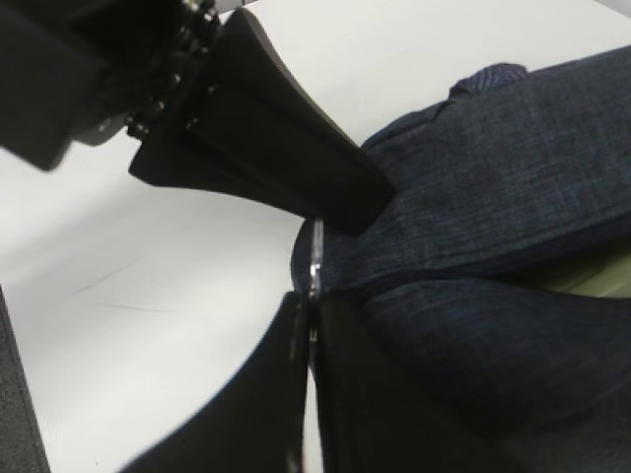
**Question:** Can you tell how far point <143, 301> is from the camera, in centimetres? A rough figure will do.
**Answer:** 33 centimetres

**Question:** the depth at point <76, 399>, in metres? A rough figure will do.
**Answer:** 0.29 metres

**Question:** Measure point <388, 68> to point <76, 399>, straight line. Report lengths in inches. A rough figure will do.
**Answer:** 16 inches

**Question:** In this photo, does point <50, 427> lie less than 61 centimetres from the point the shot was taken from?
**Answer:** Yes

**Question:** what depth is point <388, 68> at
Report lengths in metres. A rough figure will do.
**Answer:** 0.49 metres

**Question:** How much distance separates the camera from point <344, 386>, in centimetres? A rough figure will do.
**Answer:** 8 centimetres

